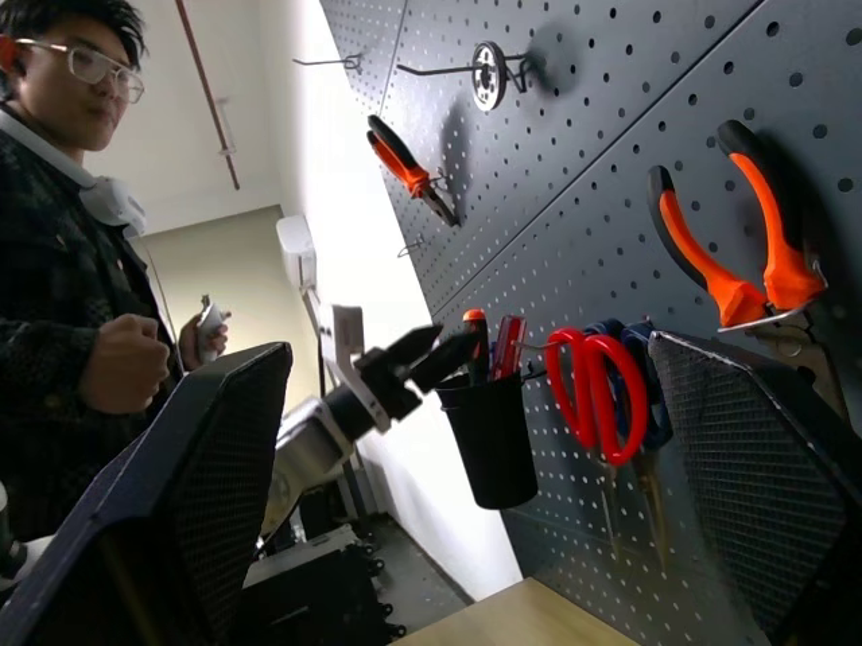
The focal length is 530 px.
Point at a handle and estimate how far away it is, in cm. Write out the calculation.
Position in the image: (791, 283)
Edges: (743, 124), (800, 305)
Apparent size = sqrt((800 - 743)^2 + (305 - 124)^2) = 190 px
Actual size: about 8.0 cm
Distance = focal length * actual size / apparent size = 530 * 8.0 / 190 = 22.3 cm
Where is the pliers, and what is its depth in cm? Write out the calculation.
Position in the image: (387, 144)
Edges: (367, 121), (453, 225)
Apparent size = sqrt((453 - 367)^2 + (225 - 121)^2) = 135 px
Actual size: about 15.5 cm
Distance = focal length * actual size / apparent size = 530 * 15.5 / 135 = 60.9 cm
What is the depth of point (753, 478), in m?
0.073
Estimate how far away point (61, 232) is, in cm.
79.6
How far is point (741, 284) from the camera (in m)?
0.225
